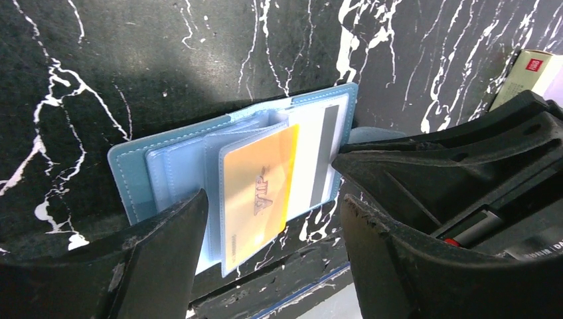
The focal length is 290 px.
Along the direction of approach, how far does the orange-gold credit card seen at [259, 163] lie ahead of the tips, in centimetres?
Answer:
1.4
